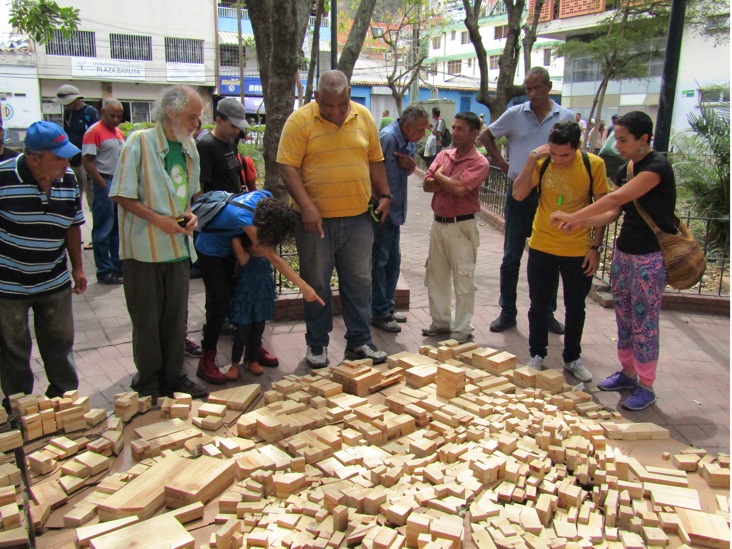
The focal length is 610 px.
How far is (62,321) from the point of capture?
12.0ft

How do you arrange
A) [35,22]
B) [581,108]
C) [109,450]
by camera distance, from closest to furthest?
[109,450], [35,22], [581,108]

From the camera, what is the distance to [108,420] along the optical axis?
3593 mm

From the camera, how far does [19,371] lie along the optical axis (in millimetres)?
3595

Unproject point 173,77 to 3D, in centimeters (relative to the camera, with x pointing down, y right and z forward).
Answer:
(-1197, -1170, 3731)

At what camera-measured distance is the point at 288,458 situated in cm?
321

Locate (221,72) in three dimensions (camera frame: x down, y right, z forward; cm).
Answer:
(-1265, -903, 3844)

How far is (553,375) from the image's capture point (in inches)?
163

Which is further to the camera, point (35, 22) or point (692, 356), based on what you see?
point (35, 22)

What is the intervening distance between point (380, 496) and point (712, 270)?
6848mm

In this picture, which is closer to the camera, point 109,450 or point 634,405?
point 109,450

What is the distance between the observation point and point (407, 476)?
3.08 metres

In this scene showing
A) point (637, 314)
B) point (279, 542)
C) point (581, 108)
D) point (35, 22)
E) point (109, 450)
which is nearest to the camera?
point (279, 542)

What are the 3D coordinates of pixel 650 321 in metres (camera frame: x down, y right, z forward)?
(0.31, 1.88, 4.05)

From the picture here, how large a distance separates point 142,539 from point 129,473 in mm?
584

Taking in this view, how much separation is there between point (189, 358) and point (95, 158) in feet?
9.59

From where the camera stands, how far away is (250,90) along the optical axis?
39727 mm

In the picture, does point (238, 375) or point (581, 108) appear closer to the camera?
point (238, 375)

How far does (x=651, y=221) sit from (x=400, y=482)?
2.33 m

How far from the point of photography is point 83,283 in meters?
3.85

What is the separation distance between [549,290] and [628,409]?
99cm

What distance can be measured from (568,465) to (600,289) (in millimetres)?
3867

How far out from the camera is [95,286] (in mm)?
6651
